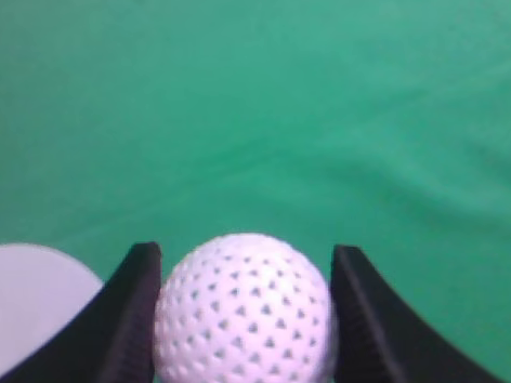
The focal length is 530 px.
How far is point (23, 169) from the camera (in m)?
0.307
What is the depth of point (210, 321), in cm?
9.5
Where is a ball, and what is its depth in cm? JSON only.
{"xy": [246, 320], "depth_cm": 9.4}
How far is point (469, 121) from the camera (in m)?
0.269
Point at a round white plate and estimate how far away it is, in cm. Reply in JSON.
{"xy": [3, 301], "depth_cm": 30.1}
